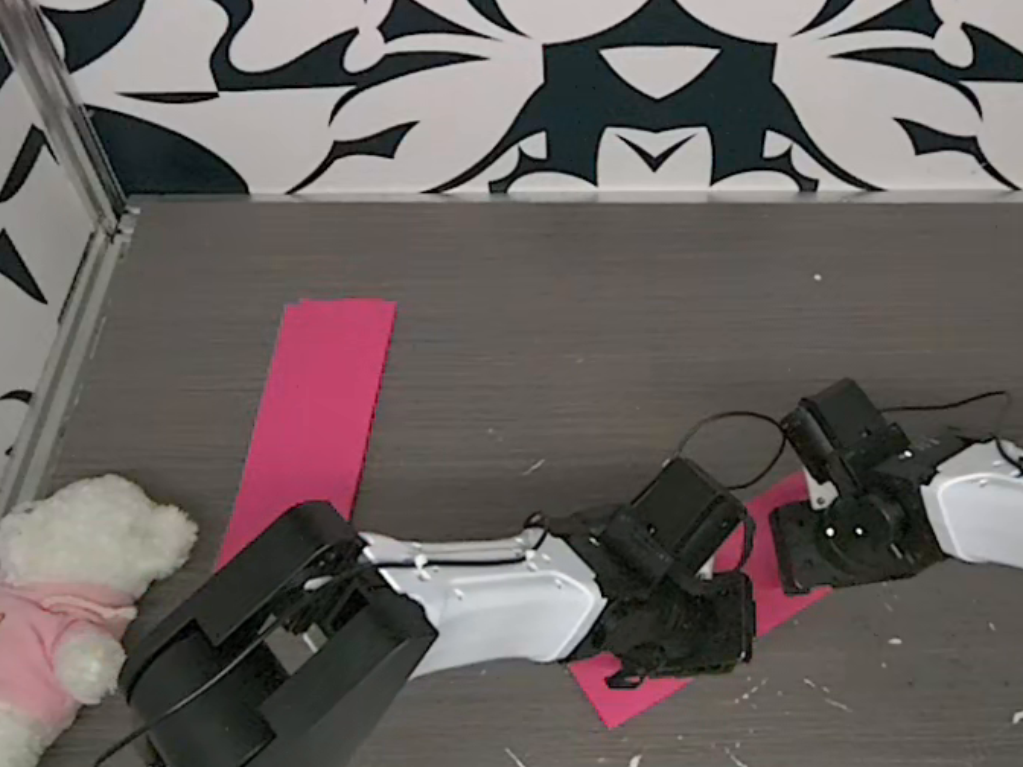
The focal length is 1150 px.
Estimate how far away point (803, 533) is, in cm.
87.4
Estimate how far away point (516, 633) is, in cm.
61.4
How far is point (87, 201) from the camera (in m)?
1.230
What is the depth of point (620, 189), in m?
1.256
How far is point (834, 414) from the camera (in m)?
0.782
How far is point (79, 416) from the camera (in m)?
1.068
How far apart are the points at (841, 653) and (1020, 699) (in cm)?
13.8
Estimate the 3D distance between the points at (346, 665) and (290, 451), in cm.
56.9
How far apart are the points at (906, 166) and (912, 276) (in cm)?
13.1
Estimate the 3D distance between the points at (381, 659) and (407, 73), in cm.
78.1
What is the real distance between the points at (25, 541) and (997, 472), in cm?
69.6
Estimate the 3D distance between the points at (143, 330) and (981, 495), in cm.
86.7
